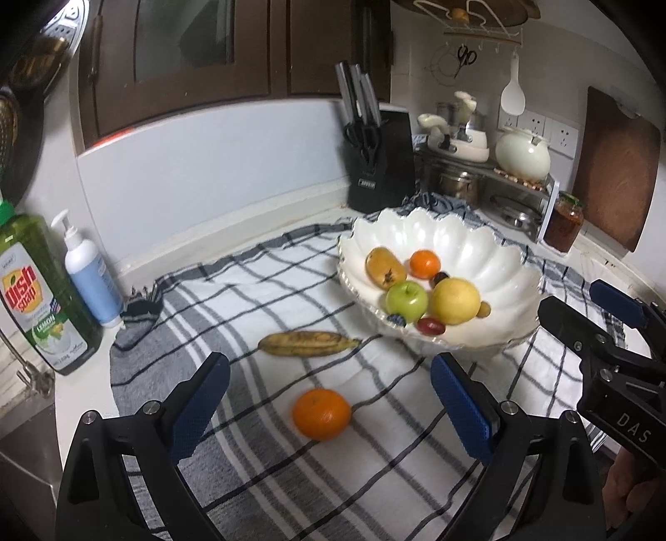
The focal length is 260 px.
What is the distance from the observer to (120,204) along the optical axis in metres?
0.28

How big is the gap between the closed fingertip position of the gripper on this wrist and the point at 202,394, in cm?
7.0

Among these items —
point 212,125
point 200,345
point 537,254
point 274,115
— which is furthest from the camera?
point 537,254

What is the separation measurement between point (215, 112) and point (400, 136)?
35.2 cm

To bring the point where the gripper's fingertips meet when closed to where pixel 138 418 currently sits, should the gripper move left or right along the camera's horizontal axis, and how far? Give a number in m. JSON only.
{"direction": "left", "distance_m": 0.059}

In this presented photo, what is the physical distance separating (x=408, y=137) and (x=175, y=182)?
0.46 meters

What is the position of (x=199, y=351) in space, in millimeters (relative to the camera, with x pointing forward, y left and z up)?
(264, 152, -79)

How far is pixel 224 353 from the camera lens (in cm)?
26.5

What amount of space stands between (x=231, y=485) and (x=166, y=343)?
0.626 ft

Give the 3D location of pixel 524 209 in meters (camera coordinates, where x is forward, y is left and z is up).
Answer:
(0.552, -0.554, 0.210)

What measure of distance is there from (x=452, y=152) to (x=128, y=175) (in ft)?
2.21

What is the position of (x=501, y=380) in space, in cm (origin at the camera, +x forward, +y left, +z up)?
(22.5, -19.3, -11.0)

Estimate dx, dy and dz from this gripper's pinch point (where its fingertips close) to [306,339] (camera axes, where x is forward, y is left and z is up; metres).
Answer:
(0.123, 0.023, -0.022)

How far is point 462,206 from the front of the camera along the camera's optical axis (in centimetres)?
55.5

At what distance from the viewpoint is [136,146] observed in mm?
250

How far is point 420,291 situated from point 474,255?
17.7cm

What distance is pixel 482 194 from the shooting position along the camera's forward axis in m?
0.58

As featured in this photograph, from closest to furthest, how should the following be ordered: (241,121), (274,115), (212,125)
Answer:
(212,125), (241,121), (274,115)

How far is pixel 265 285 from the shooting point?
354 mm

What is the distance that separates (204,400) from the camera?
0.08 m

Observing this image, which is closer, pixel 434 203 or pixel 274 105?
pixel 274 105

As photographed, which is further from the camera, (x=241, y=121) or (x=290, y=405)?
(x=241, y=121)

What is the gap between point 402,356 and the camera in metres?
0.26

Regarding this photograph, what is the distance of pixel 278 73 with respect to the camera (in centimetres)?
38.5

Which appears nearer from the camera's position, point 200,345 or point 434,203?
point 200,345

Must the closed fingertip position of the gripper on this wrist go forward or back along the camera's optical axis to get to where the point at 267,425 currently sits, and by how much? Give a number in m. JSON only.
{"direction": "forward", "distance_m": 0.072}

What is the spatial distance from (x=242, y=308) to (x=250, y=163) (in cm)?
25.9
